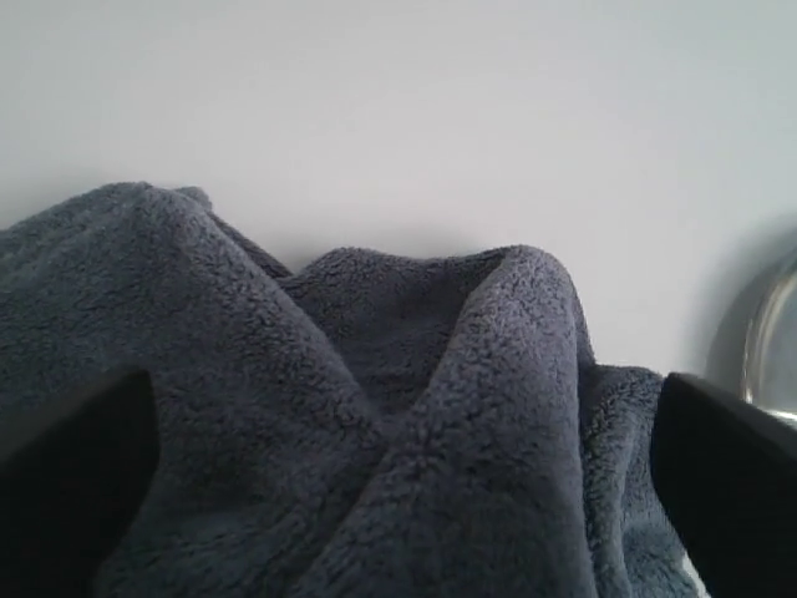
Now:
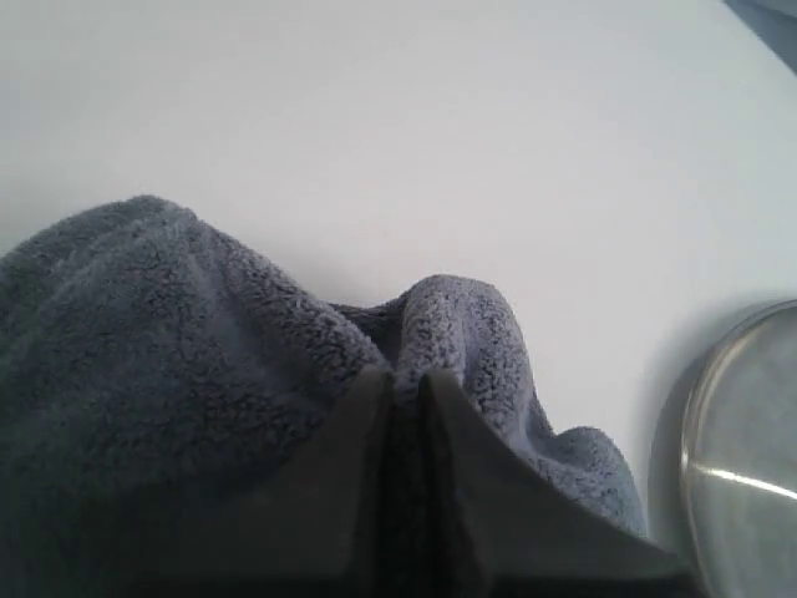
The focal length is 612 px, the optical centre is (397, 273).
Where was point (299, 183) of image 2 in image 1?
[290, 58]
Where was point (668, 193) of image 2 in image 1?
[725, 86]
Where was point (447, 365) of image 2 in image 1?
moved
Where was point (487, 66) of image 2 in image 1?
out of view
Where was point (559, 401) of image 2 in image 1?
[595, 320]
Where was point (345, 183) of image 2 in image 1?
[345, 60]
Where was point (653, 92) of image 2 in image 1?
out of view
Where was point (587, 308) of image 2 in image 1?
[629, 214]
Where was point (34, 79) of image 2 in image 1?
out of view
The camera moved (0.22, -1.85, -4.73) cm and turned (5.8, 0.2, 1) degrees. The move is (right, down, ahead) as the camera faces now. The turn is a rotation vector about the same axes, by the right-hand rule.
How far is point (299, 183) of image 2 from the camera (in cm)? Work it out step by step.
Match in image 1: (290, 58)
Lens distortion: small
Without the rotation = (290, 58) rotated by (-5.8, -0.2, -1) degrees = (288, 127)
Shift in y = 127 − 183 = -56 px
Pixels from centre = 127 − 273 = -146 px
Depth = (focal length × move down − pixels from centre × move ahead) ÷ shift = (612 × (-1.85) − (-146) × (-4.73)) ÷ (-56) = (-1132.2 − 690.58) ÷ (-56) = -1822.78 ÷ (-56) = 32.5 cm
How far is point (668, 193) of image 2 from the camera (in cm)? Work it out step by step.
Match in image 1: (725, 86)
Lens distortion: small
Without the rotation = (725, 86) rotated by (-5.8, -0.2, -1) degrees = (711, 147)
Shift in y = 147 − 193 = -46 px
Pixels from centre = 147 − 273 = -126 px
Depth = (focal length × move down − pixels from centre × move ahead) ÷ shift = (612 × (-1.85) − (-126) × (-4.73)) ÷ (-46) = (-1132.2 − 595.98) ÷ (-46) = -1728.18 ÷ (-46) = 37.6 cm
